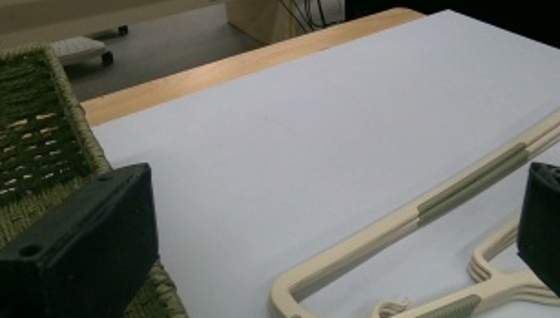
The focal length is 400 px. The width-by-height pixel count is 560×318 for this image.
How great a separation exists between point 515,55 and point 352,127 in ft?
0.993

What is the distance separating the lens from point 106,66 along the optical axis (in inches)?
72.33

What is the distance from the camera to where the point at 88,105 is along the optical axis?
0.488 metres

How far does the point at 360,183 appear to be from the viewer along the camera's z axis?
13.79 inches

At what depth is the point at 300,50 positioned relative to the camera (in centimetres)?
60.2

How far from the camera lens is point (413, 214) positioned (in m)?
0.320

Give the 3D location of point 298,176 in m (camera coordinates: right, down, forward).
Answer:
(0.017, 0.016, 0.359)

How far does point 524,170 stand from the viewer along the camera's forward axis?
1.175 feet

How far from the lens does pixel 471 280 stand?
0.274 meters

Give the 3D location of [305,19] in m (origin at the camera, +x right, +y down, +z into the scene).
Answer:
(0.123, -0.666, 1.879)

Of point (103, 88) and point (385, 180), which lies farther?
point (103, 88)

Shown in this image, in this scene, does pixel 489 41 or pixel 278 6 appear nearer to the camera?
pixel 489 41

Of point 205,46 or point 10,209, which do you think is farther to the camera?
point 205,46

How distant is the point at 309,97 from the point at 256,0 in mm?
1598

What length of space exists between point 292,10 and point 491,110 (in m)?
1.484

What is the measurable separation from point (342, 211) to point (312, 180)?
44 mm

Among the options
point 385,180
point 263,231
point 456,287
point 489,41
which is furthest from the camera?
point 489,41

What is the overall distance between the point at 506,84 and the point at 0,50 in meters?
1.395

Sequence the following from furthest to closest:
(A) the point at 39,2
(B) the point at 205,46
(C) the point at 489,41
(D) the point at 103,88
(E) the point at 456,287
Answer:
1. (B) the point at 205,46
2. (D) the point at 103,88
3. (A) the point at 39,2
4. (C) the point at 489,41
5. (E) the point at 456,287

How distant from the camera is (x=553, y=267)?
3.09 inches

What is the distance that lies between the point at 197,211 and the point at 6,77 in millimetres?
169

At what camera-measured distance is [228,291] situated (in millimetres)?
272

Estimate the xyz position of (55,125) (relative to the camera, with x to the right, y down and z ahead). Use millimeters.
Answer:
(-183, -28, 330)
